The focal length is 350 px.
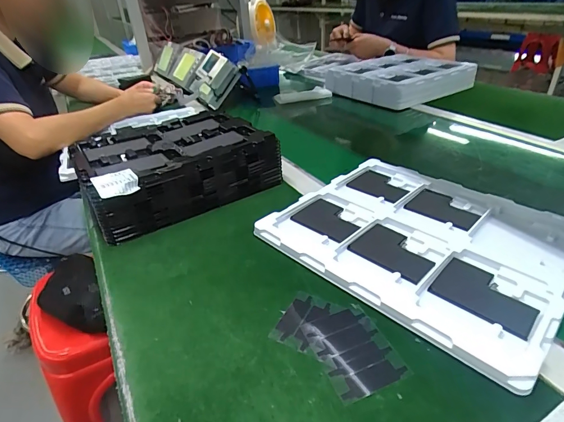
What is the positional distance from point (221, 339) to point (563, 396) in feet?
0.93

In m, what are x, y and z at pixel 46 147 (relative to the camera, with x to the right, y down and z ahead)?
(-0.475, -0.129, 0.700)

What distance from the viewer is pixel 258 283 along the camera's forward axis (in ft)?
1.27

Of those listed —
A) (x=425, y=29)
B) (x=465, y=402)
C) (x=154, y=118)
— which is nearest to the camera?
(x=465, y=402)

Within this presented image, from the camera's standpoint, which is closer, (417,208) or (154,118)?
(417,208)

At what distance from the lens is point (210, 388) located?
0.946 ft

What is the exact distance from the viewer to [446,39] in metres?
1.18

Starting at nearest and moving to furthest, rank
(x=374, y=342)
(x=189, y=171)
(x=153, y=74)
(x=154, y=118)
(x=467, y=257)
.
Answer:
(x=374, y=342), (x=467, y=257), (x=189, y=171), (x=154, y=118), (x=153, y=74)

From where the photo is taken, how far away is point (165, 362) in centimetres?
31.2

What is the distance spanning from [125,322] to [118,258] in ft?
0.39

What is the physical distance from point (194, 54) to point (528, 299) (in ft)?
3.93

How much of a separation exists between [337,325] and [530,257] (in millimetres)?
240

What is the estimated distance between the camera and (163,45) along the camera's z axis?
1.53m

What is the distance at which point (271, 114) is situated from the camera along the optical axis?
113.0 centimetres

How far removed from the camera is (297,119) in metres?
1.14

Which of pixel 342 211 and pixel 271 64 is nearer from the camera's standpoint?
pixel 342 211

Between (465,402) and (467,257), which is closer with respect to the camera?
(465,402)

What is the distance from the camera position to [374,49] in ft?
4.40

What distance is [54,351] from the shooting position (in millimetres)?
652

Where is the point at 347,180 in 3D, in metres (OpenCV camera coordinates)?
(0.107, -0.049, 0.568)

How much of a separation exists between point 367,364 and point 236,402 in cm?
11.5

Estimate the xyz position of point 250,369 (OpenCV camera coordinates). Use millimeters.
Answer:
(-28, 138, 301)

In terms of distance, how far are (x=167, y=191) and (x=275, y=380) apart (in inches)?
11.22
